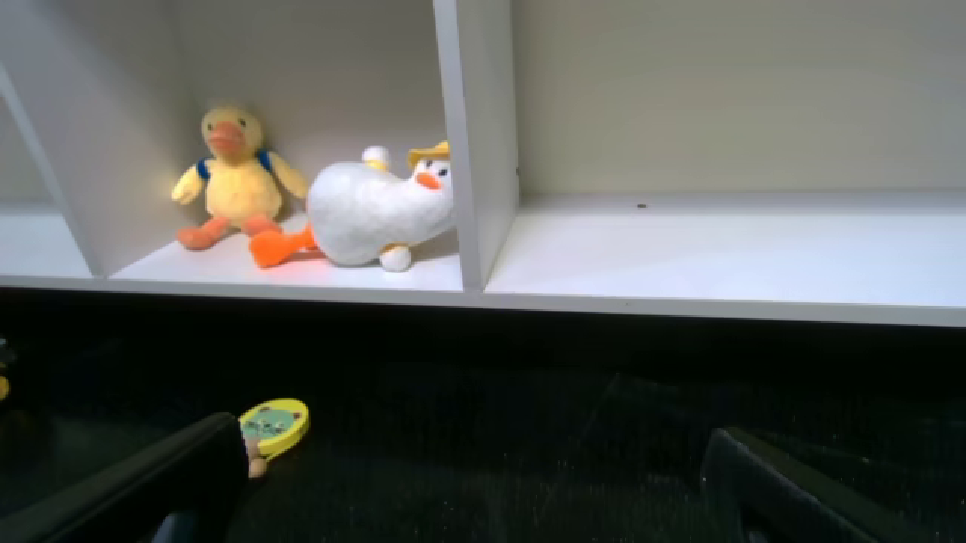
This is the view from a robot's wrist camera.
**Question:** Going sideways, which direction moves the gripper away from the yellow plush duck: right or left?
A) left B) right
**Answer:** B) right

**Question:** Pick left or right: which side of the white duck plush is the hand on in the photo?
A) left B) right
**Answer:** B) right

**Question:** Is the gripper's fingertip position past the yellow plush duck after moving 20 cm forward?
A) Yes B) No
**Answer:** B) No

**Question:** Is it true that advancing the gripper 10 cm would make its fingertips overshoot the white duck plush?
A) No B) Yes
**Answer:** A) No

